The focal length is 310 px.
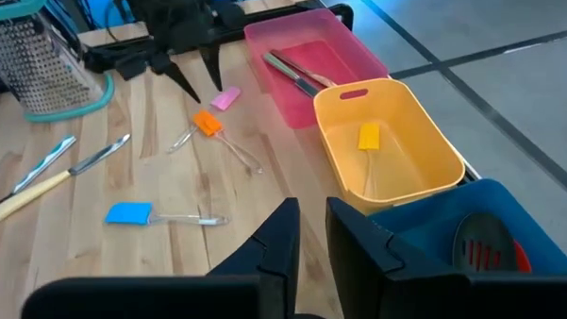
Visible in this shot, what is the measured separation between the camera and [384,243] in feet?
0.235

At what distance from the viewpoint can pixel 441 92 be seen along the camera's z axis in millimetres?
1851

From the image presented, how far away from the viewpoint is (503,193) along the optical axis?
352 mm

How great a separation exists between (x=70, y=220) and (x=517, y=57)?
8.467 feet

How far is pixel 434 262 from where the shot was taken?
6.3cm

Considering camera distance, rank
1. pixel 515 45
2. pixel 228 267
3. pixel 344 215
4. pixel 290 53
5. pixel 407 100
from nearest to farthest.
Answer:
pixel 228 267
pixel 344 215
pixel 407 100
pixel 290 53
pixel 515 45

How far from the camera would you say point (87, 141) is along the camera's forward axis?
527mm

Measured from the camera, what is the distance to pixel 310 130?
518 mm

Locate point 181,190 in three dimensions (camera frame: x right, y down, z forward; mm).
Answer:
(-150, 45, 455)

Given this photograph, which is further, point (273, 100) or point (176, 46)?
point (273, 100)

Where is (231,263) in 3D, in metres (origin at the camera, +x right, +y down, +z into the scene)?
(-0.011, 0.021, 0.063)

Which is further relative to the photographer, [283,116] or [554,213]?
[554,213]

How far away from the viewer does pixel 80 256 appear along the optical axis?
0.398m

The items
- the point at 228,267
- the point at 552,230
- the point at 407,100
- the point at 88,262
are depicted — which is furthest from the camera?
the point at 552,230

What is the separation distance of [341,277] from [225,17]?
16.84 inches

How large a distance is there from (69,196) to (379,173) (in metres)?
0.462

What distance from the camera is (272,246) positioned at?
0.070m

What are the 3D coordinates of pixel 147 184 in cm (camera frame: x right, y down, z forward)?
(-20.5, 3.8, 46.5)

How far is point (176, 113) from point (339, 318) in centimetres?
42.6

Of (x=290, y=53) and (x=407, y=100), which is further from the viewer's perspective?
(x=290, y=53)

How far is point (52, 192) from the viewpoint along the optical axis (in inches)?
18.25

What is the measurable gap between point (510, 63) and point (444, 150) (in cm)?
215.1

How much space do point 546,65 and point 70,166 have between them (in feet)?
8.527
